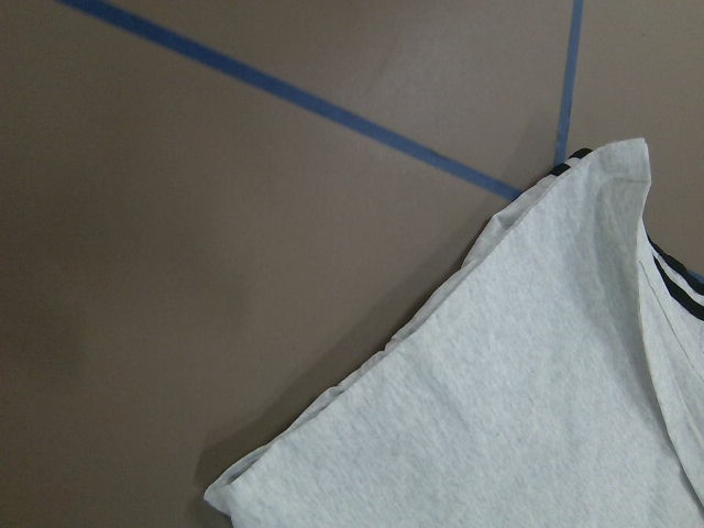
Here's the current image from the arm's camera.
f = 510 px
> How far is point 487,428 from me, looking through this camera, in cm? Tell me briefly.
From the viewpoint of this photo, point 487,428 is 29.0 cm away.
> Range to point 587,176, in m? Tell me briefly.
The camera sees point 587,176 at a depth of 0.344 m.
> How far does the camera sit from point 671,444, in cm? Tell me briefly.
From the viewpoint of this photo, point 671,444 is 36.1 cm away.
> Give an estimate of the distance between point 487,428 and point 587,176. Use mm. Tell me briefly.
Straight-line distance, point 487,428 to point 587,176: 181 mm.
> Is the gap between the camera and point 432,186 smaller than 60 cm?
Yep.
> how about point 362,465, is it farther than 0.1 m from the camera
Yep.
